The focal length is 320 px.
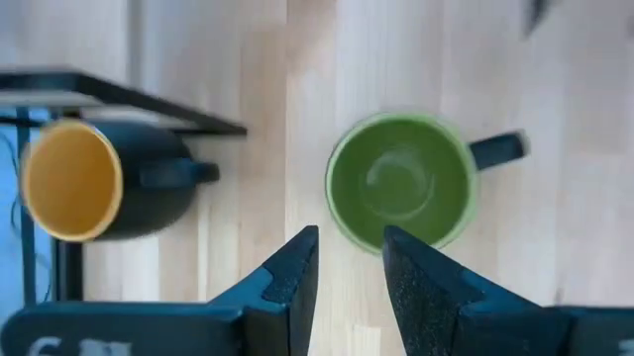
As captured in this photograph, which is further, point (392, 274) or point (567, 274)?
point (567, 274)

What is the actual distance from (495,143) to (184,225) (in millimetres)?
290

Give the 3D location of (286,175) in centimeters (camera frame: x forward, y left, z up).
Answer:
(30.7, 3.1, 0.5)

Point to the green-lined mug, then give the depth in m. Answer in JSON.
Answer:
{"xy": [401, 183], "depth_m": 0.265}

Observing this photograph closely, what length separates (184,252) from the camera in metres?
0.331

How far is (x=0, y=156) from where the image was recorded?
0.367 metres

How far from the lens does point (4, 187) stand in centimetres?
36.7

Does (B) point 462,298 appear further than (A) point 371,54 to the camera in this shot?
No

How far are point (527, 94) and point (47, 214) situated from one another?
393 millimetres

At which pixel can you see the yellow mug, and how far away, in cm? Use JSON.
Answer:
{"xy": [74, 178], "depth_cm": 26.2}

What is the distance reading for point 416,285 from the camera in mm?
77

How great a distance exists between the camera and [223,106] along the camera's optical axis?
0.319 meters

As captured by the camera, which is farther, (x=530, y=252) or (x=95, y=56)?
(x=95, y=56)

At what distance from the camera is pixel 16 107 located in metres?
0.197

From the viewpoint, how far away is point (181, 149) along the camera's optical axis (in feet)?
0.933

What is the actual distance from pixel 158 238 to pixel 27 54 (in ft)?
0.884

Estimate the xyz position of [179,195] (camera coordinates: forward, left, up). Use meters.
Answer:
(0.277, 0.121, -0.012)

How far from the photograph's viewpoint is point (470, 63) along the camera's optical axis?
0.893 ft

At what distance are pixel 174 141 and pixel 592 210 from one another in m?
0.353
